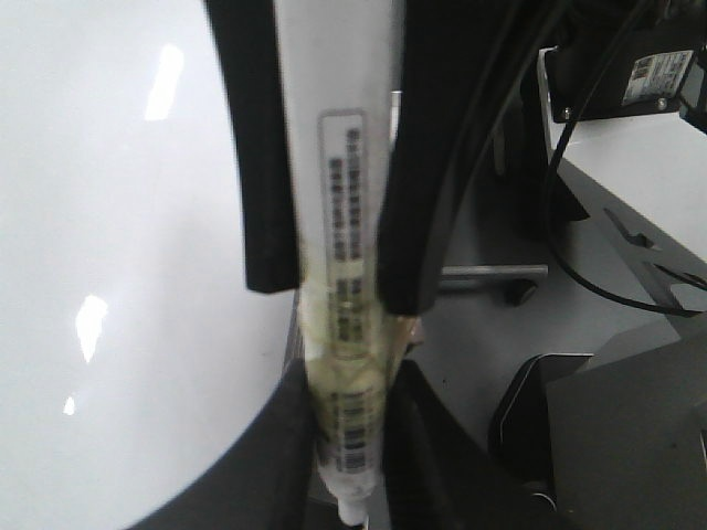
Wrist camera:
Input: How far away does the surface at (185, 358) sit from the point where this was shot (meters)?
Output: 0.259 m
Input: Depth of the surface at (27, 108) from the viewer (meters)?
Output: 0.257 m
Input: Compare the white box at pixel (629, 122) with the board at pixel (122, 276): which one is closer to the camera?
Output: the board
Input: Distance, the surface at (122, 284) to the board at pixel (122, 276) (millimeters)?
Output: 4 mm
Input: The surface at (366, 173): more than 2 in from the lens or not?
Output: yes
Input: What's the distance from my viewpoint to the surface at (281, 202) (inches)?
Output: 3.0 in
